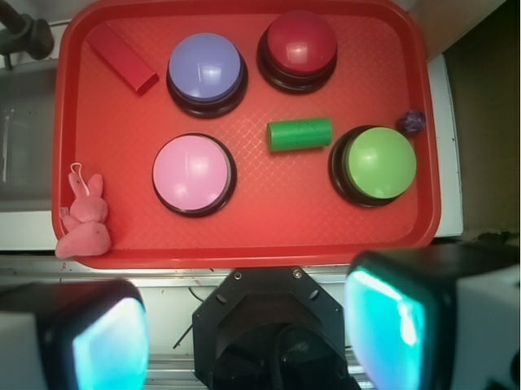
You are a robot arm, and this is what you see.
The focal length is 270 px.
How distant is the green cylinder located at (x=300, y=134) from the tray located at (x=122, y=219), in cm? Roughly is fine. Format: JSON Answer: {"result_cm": 20}
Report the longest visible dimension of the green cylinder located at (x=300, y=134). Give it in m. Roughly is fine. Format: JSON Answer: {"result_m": 0.06}
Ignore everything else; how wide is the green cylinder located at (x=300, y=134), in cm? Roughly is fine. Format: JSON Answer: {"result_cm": 3}
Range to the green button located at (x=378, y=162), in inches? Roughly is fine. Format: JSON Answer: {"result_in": 10}
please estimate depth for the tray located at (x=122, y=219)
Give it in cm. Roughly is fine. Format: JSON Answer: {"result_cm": 28}
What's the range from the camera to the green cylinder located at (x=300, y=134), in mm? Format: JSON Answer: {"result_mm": 261}
